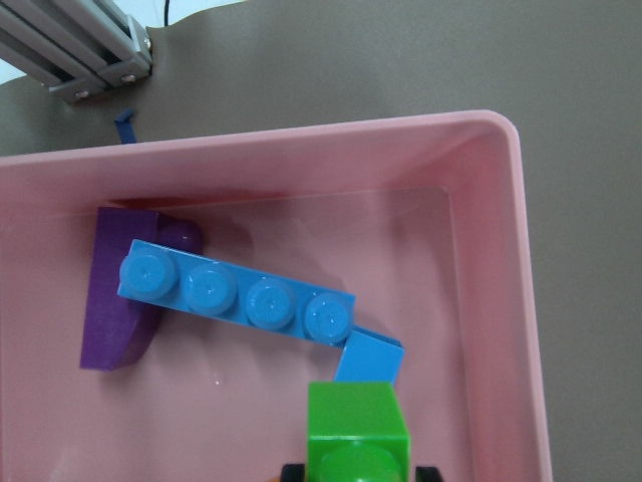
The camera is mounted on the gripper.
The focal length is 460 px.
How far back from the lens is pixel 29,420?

around 305 mm

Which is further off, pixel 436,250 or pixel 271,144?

pixel 436,250

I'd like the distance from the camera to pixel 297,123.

around 304 mm

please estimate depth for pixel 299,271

around 295 mm

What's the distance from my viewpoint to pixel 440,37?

around 299 mm

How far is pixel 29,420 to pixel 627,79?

around 440 mm

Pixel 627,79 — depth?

around 286 mm

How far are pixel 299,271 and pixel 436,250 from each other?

around 87 mm

